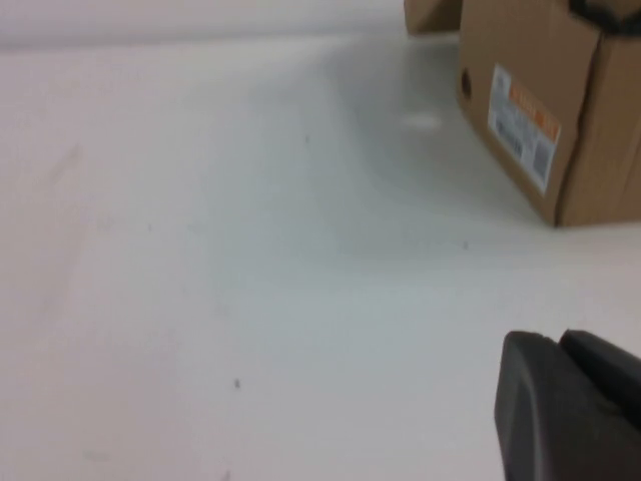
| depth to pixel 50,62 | 0.660 m |
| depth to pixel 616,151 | 0.352 m |
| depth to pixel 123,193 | 0.440 m |
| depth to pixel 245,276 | 0.360 m |
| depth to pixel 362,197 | 0.427 m |
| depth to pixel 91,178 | 0.458 m |
